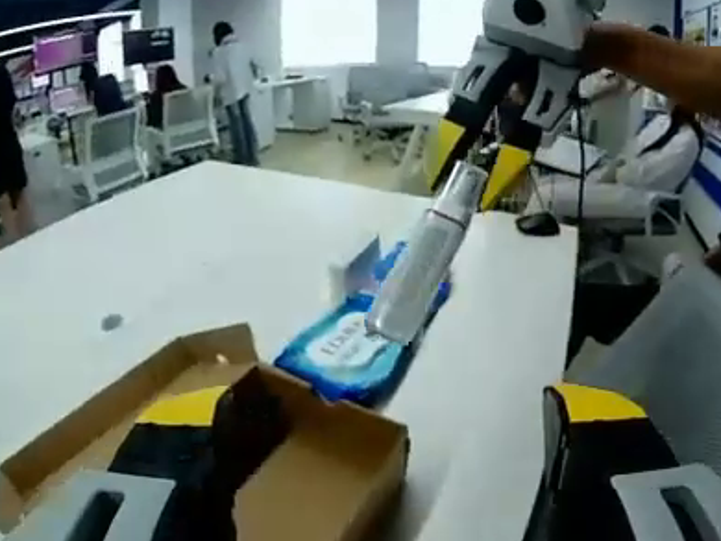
Question: Can you tell how far the spot at pixel (x=285, y=21) is from the camera?
Answer: Around 5.06 metres.

Question: Can you tell how far the spot at pixel (x=222, y=65) is from the camera?
Answer: Around 3.16 metres.

Question: Can you tell how far the spot at pixel (x=376, y=17) is from the camera?
Answer: Around 4.57 metres.

Question: Can you tell how far the spot at pixel (x=677, y=209) is from the camera?
Answer: Around 1.39 metres.

Question: Can you tell how far the spot at pixel (x=313, y=148) is from the camera?
Answer: Around 4.36 metres.

Question: Can you tell how far the spot at pixel (x=195, y=207) is from the camera?
Answer: Around 0.91 metres.

Question: Estimate depth: the spot at pixel (x=146, y=270).
Answer: Around 0.65 metres.

